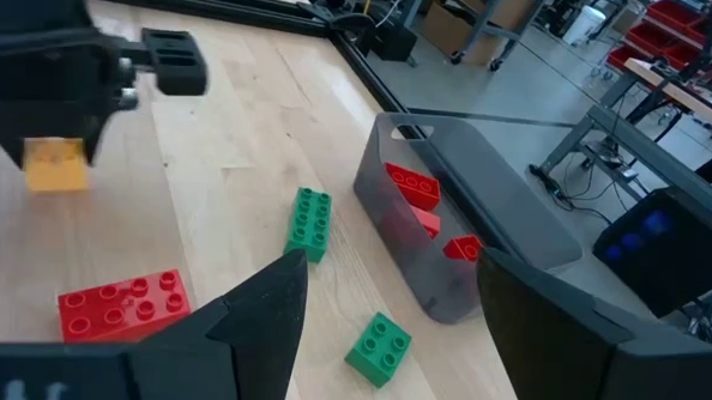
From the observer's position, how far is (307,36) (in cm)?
62.0

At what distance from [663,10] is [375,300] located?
384.3 centimetres

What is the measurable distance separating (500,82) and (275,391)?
12.722 feet

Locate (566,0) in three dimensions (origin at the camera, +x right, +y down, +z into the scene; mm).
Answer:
(2355, -2238, 4320)

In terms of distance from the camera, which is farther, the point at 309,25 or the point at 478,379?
the point at 309,25

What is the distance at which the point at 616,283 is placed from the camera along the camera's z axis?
6.659ft

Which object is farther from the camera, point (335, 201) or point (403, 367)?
point (335, 201)

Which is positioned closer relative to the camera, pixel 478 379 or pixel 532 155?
pixel 478 379

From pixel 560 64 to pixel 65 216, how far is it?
16.748 ft

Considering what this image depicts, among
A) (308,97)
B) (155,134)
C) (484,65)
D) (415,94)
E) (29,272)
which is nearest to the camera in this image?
(29,272)

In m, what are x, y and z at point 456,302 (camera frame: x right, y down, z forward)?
(0.078, 0.080, 0.304)

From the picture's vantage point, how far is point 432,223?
35.3 centimetres

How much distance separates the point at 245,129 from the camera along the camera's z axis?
15.78 inches

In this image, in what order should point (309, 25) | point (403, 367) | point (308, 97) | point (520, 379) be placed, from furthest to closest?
point (309, 25) > point (308, 97) > point (403, 367) > point (520, 379)

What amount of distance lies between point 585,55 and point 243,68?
16.462 feet

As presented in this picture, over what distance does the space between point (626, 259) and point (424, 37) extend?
2529 mm

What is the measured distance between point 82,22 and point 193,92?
6.9cm

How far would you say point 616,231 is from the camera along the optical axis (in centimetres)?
211.0

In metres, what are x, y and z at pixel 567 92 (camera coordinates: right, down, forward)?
(2.261, -1.149, 4.144)

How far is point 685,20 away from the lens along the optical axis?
286.2cm

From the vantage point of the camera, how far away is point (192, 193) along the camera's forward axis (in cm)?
32.1

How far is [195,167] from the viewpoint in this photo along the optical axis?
1.120 ft

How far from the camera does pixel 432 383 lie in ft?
0.931
